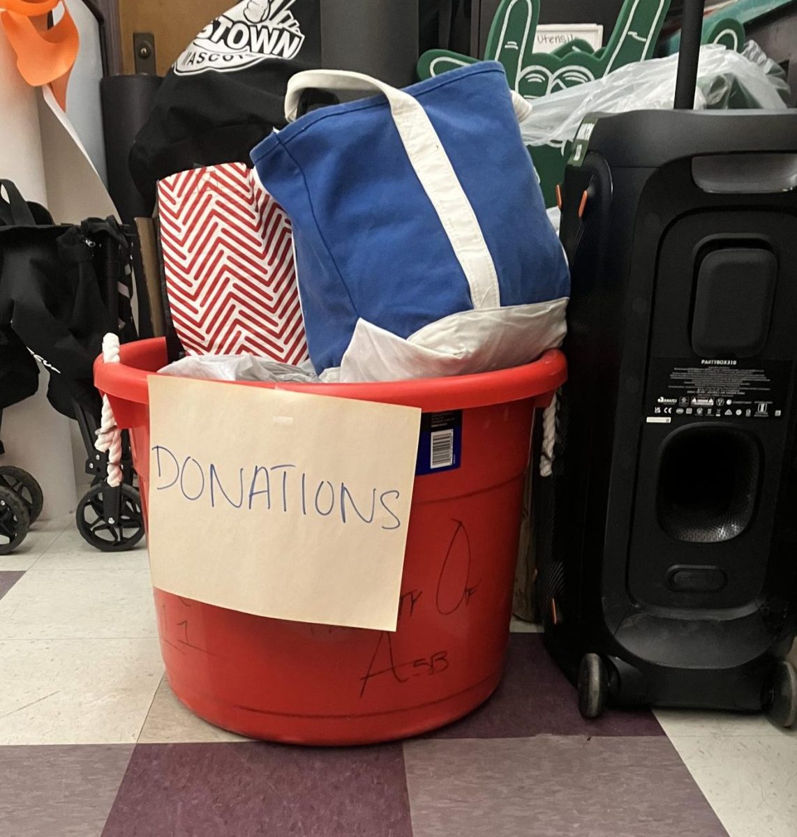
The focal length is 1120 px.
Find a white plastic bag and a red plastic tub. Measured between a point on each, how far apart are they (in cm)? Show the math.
White plastic bag: pixel (651, 91), depth: about 147.3 cm
Red plastic tub: pixel (433, 580), depth: about 122.6 cm
Offset in the image plane: about 67.8 cm
Depth offset = 147.3 - 122.6 = 24.7 cm
Total distance = sqrt(offset in the image plane^2 + depth offset^2) = sqrt(67.8^2 + 24.7^2) = 72.2 cm
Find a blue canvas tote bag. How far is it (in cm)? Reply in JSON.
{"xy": [410, 208], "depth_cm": 118.3}
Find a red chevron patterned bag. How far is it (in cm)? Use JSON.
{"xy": [230, 265], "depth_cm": 139.8}
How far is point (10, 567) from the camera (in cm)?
174.2
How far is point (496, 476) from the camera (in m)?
1.250
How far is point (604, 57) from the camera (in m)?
1.674
